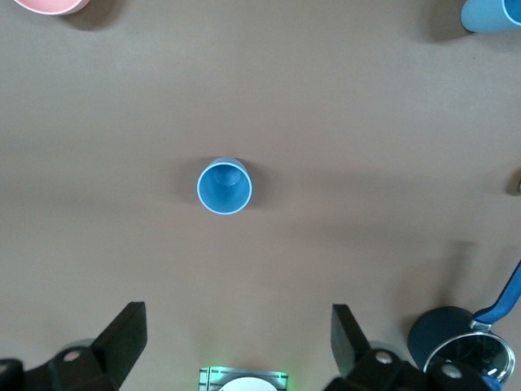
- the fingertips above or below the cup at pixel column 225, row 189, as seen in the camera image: Below.
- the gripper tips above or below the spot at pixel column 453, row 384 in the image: Above.
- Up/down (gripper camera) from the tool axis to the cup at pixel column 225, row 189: Up.
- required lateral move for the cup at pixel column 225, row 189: Left.
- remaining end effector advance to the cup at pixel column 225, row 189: 15.0 inches.
